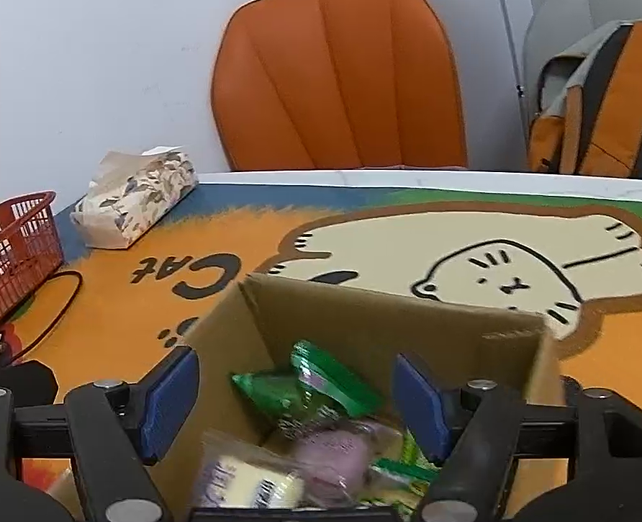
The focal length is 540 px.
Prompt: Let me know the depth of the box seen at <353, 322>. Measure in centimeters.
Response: 24.5 cm

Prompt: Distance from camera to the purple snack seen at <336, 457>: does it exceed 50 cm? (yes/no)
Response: no

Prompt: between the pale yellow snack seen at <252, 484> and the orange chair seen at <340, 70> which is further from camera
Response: the orange chair

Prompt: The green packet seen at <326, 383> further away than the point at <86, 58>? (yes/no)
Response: no

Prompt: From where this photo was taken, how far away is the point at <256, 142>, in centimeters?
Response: 104.0 cm

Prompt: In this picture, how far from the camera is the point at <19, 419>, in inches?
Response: 3.3 in

